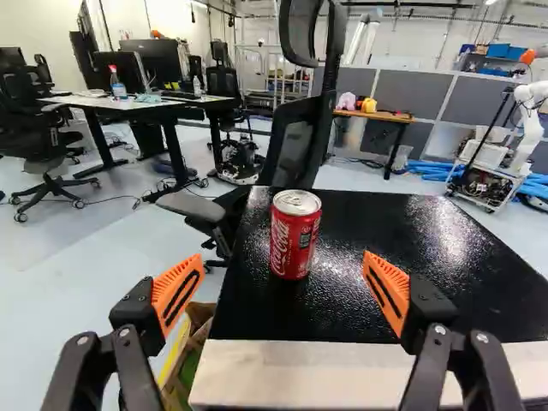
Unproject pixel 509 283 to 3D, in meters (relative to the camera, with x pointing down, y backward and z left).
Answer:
(0.100, -0.281, -0.326)

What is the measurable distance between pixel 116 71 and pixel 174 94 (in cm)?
45.3

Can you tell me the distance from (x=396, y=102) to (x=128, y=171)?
3.429m

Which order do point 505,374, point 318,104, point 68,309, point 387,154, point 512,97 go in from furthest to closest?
point 387,154, point 512,97, point 68,309, point 318,104, point 505,374

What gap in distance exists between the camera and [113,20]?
191.53 inches

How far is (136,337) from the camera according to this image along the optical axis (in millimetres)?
102

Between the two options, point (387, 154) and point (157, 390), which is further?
point (387, 154)

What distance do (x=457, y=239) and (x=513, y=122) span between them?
9.789 feet

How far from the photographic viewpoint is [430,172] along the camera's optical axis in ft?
8.900

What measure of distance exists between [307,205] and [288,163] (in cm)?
43.4

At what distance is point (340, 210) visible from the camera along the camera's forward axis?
0.436 meters

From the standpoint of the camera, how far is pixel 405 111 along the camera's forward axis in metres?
2.607

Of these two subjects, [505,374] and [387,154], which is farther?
[387,154]

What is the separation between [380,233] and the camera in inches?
14.65

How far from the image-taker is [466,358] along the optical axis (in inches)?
3.92

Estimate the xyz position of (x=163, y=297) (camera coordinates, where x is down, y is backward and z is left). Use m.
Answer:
(0.052, -0.126, 0.073)

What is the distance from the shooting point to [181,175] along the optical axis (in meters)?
2.042

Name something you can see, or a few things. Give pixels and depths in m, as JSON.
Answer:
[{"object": "office chair", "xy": [295, 145], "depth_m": 0.622}, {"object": "red can", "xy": [292, 244], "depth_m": 0.232}, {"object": "links", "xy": [429, 368], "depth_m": 0.088}]
